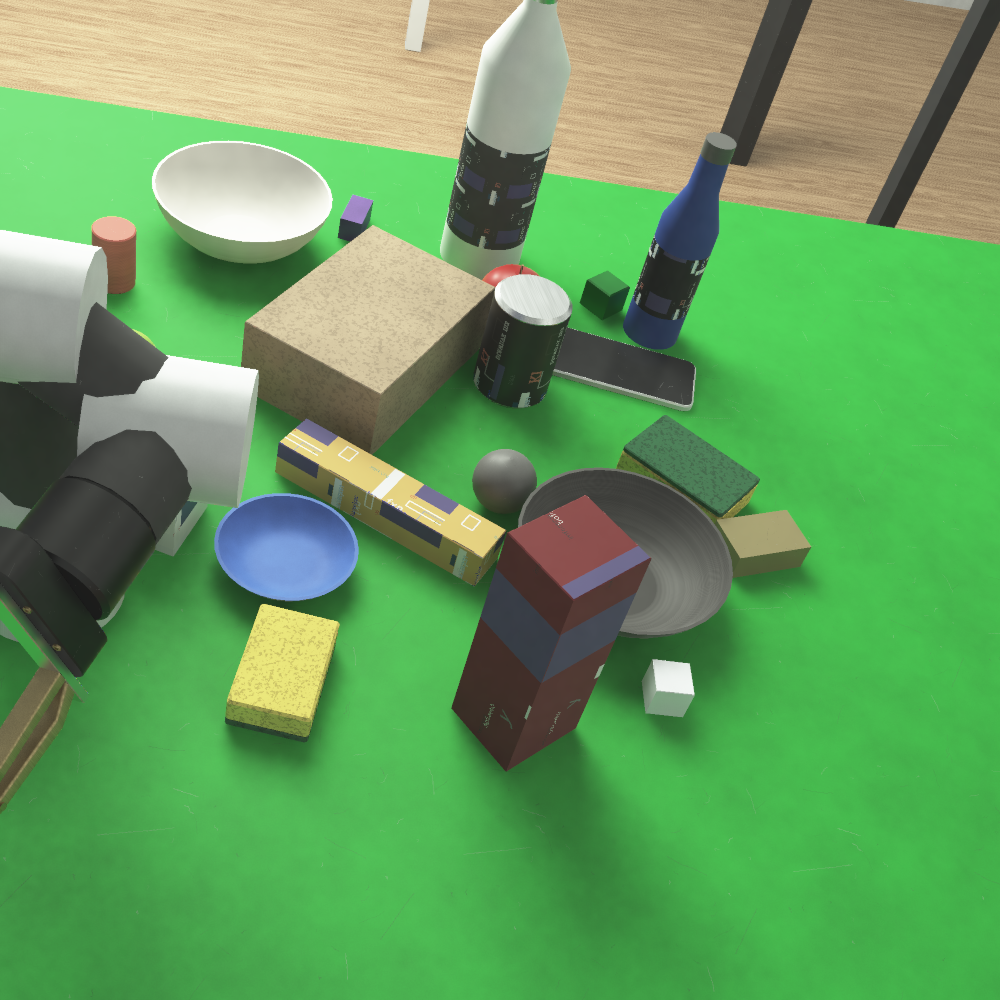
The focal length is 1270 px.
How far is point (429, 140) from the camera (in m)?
2.843
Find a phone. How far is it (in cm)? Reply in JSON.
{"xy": [626, 370], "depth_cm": 129.3}
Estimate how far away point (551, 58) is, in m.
1.201
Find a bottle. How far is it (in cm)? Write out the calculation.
Position in the image: (680, 251)
Edge pixels: (643, 345), (724, 135)
Span in the image = sqrt((724 - 643)^2 + (345 - 135)^2) = 225 px
Actual span: about 23.4 cm
Distance = focal length * actual span / span in the image = 1270 * 23.4 / 225 = 132.1 cm
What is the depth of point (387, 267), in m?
1.211
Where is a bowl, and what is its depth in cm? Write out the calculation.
Position in the image: (286, 547)
Edge pixels: (215, 547), (357, 547)
Span in the image = 357 - 215 = 142 px
Actual span: about 11.2 cm
Distance = focal length * actual span / span in the image = 1270 * 11.2 / 142 = 100.2 cm
